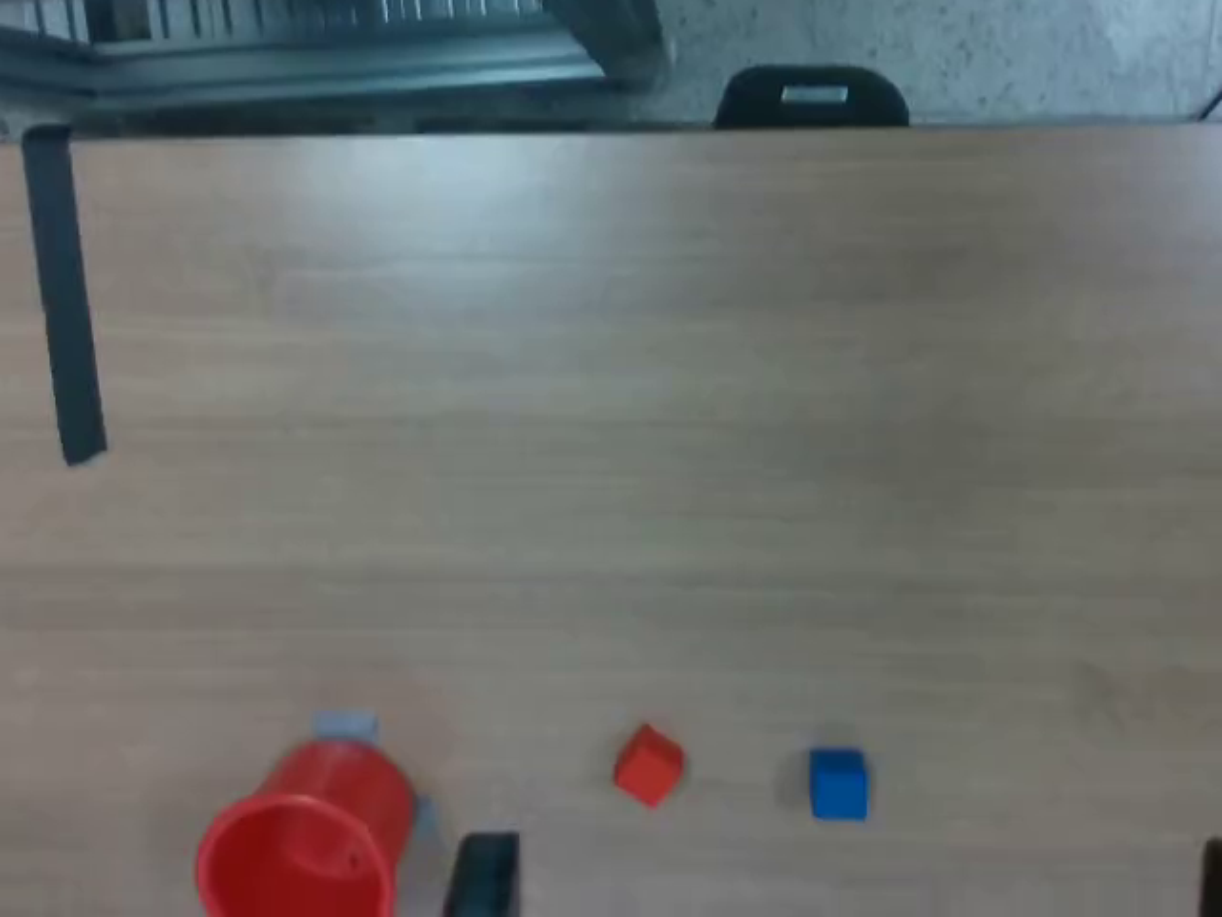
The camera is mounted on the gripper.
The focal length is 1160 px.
**Question:** Toward the blue cube at (837, 768): must the small red cube at (652, 759) shift left or right in the frame?
**Answer:** Right

**Question:** With the gripper fingers opening to 5 cm, is the blue cube at (837, 768) narrow enough to fit between them?
**Answer:** Yes

**Question:** Do you think the small red cube at (652, 759) is too wide for the gripper fingers if they open to 7 cm?
**Answer:** No

